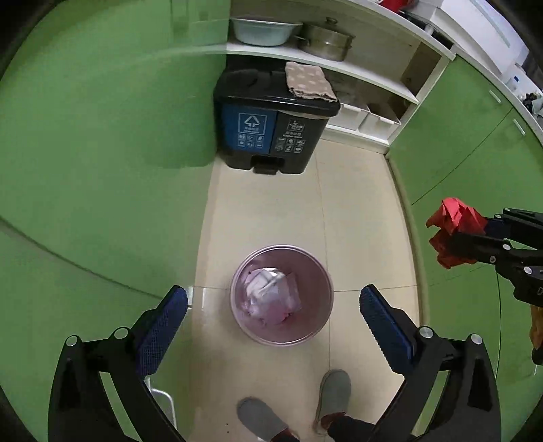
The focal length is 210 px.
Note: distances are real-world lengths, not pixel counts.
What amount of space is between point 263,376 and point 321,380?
7.96 inches

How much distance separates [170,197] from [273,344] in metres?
0.343

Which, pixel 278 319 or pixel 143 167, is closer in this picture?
pixel 143 167

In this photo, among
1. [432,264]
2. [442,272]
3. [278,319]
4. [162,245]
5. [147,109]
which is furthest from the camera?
[432,264]

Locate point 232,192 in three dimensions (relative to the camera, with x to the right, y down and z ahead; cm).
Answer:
(-16.0, -15.2, 80.9)

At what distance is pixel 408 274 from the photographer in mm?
784

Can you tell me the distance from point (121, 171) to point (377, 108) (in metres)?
1.294

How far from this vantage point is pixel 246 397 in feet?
1.703

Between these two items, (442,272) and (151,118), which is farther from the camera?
(442,272)

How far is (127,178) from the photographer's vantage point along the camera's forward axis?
0.635 ft

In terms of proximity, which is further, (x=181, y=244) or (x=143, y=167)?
(x=181, y=244)

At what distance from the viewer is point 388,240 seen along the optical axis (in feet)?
2.734

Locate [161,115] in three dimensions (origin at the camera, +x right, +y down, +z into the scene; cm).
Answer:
(-16.8, -17.1, 24.5)

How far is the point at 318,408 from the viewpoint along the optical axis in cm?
51.8

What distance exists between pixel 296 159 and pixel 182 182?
0.514m

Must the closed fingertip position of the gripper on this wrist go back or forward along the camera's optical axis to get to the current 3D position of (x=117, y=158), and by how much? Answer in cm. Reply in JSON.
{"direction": "forward", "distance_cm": 3.3}

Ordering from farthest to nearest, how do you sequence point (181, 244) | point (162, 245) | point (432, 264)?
point (432, 264), point (181, 244), point (162, 245)

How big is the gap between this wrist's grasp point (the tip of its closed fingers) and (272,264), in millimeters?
411

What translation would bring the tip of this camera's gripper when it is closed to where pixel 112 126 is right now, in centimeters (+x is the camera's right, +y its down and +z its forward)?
(-15.7, -13.6, 0.9)

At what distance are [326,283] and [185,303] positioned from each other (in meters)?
0.356

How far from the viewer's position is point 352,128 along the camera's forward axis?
0.952 metres

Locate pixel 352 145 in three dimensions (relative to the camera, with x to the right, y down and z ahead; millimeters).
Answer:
(444, -481, 1049)

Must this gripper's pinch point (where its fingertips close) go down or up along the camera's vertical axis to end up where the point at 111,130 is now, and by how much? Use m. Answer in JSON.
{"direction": "up", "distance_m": 0.133}

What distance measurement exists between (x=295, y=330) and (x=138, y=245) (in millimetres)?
374

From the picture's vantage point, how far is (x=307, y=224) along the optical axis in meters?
0.802

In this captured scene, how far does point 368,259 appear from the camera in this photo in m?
0.779

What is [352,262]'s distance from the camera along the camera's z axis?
0.765 metres
